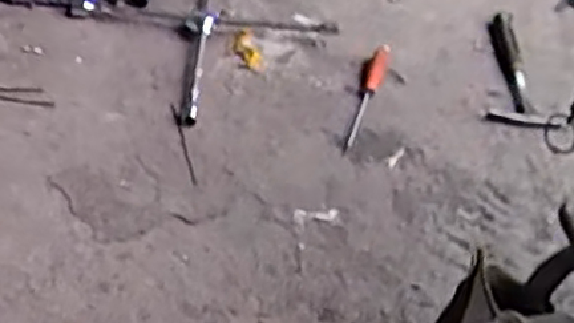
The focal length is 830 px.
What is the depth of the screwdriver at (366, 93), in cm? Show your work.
Edges: (385, 45), (343, 150)
Physical size across the view ≈ 20.4 cm
Size in pixels = √((385 − 343)² + (150 − 45)²) = 113 px
Depth = focal length × physical size ÷ size in pixels = 830 × 20.4 ÷ 113 = 149.8 cm
